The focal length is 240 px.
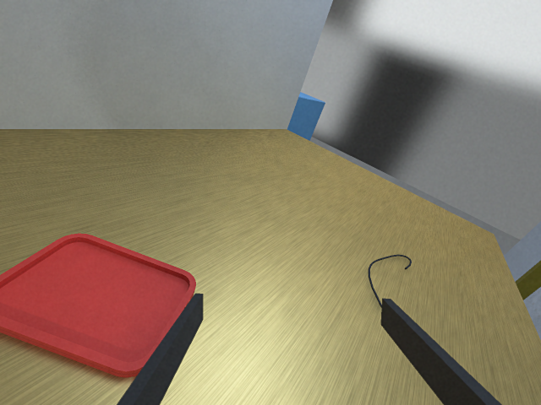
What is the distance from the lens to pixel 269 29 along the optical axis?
0.870 m

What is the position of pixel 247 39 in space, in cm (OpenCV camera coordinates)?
(-7.9, -55.4, 82.0)

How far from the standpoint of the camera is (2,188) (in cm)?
35.6

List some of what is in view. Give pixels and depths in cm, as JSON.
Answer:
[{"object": "tray", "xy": [94, 302], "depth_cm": 26.1}]

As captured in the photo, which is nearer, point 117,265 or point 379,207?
point 117,265

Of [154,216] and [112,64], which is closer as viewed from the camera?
[154,216]

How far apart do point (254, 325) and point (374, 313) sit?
0.663 feet

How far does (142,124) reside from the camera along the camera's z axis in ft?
2.283

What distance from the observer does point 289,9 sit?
89.5 cm

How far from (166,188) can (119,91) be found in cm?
32.3

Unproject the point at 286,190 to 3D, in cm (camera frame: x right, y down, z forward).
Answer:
(4.5, -3.4, 66.5)

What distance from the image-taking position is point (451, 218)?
0.926 metres

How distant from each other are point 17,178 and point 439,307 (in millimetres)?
750

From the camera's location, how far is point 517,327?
471 millimetres

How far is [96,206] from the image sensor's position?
15.21 inches

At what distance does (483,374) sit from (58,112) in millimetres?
915

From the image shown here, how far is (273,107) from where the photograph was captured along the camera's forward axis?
3.729 ft
